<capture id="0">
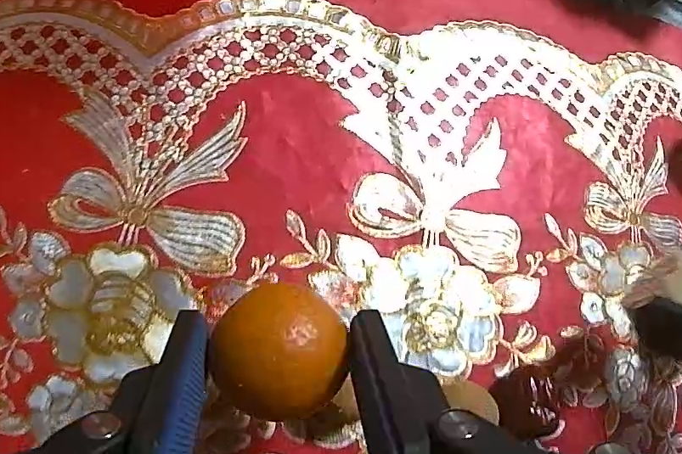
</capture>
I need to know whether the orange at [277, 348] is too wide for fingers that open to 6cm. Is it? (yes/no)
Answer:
No
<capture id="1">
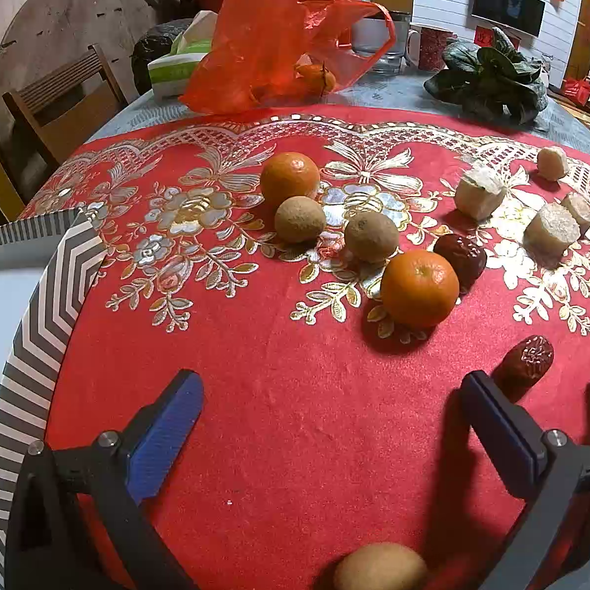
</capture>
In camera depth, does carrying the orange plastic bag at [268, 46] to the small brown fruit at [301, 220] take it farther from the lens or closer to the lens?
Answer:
Closer
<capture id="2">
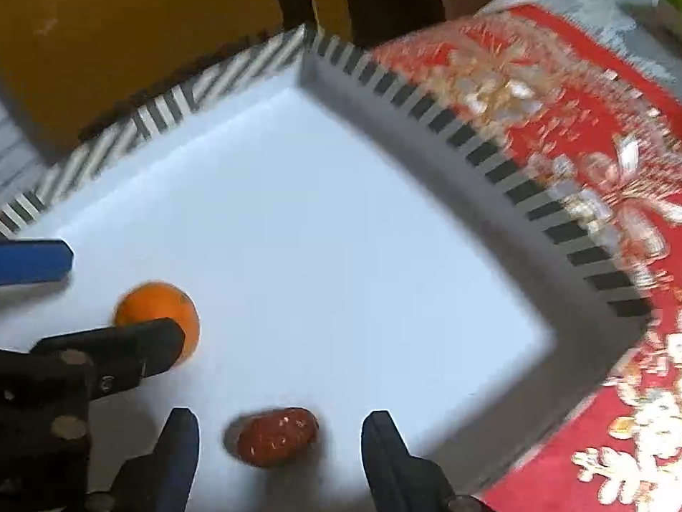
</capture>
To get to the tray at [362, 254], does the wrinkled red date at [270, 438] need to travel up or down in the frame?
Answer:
Up
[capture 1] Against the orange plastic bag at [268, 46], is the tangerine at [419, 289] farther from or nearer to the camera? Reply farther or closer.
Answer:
Closer
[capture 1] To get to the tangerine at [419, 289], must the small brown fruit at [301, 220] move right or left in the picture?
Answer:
Right
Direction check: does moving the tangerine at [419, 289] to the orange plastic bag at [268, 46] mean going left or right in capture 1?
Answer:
Left
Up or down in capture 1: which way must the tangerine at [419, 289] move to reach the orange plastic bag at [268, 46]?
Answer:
Up
